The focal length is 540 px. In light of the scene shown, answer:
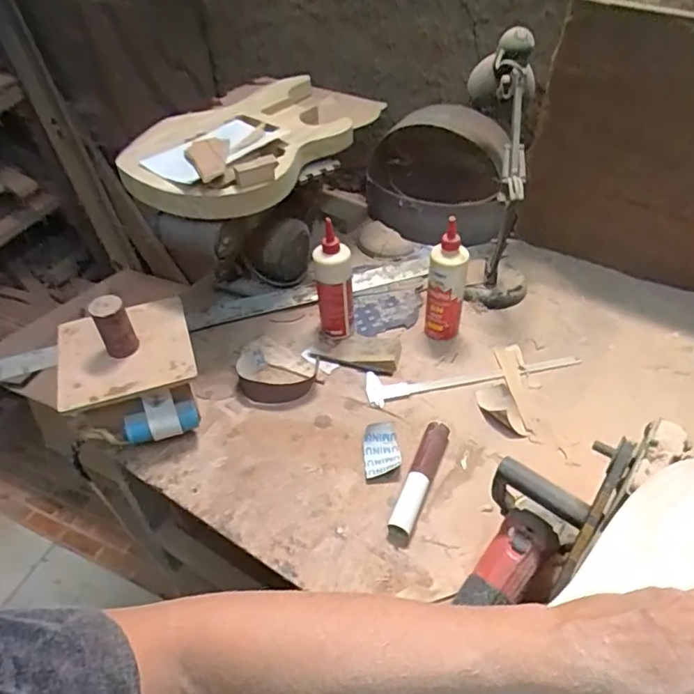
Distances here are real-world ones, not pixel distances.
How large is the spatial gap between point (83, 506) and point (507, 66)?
4.932 feet

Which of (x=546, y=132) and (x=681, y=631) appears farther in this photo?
(x=546, y=132)

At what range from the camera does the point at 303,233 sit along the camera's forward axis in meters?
1.100

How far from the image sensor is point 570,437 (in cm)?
86.6

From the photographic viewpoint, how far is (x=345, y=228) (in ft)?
4.281

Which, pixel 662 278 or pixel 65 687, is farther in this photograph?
pixel 662 278

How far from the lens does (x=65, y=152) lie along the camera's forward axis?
1.531 m

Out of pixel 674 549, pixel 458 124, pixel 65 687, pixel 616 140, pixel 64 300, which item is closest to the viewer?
pixel 65 687

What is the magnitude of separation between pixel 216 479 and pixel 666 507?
605mm

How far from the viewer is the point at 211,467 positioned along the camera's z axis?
0.843 meters

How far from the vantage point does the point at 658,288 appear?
1124 millimetres

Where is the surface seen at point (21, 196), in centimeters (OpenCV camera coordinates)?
(-89.8, -41.5, 150.0)

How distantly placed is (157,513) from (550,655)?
107.0 cm

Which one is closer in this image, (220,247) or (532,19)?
(220,247)

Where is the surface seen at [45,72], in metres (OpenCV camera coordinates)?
(-0.833, -0.760, 1.501)

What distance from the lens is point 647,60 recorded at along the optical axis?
0.852 metres

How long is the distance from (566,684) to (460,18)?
1.145 metres

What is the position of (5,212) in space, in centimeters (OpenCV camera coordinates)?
(-94.0, -36.9, 149.4)

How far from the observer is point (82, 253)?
1766mm

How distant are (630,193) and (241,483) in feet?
2.917

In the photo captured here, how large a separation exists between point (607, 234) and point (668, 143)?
0.239 m

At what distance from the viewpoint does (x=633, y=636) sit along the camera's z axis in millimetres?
328

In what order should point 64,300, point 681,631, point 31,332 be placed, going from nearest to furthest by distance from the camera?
point 681,631, point 31,332, point 64,300
